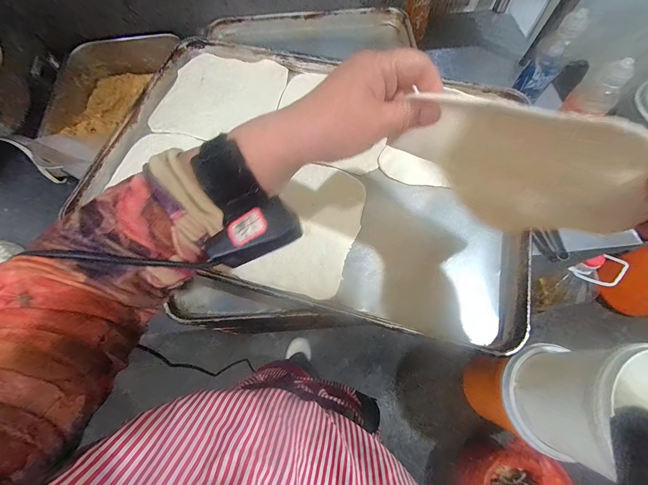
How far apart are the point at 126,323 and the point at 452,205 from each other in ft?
1.287

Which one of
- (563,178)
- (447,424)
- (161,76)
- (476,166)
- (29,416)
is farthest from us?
(447,424)

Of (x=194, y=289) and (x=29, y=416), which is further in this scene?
(x=194, y=289)

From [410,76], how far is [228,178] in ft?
0.497

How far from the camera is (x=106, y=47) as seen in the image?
2.070 feet

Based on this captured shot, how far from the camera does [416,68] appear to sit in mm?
200

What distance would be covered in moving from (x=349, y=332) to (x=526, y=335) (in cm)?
100.4

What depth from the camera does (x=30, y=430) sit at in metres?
0.154

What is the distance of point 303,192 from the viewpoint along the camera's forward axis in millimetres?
394

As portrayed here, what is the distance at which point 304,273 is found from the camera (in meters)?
0.360

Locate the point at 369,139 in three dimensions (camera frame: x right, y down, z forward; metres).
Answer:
(0.034, -0.076, 0.208)

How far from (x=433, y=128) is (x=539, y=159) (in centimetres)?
7.9

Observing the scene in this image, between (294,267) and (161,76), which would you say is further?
(161,76)

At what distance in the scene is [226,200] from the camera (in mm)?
211

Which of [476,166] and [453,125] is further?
[476,166]

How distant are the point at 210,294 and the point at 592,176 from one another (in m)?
0.414

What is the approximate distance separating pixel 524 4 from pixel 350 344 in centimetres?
137.0

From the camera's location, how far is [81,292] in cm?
19.3

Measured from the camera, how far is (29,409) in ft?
0.509

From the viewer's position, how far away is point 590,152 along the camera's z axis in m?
0.179

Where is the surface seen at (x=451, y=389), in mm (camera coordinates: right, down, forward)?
(514, 589, 1130)

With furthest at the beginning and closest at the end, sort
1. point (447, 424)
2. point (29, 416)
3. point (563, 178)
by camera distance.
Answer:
1. point (447, 424)
2. point (563, 178)
3. point (29, 416)

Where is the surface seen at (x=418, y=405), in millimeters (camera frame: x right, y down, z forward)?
(388, 667, 1152)
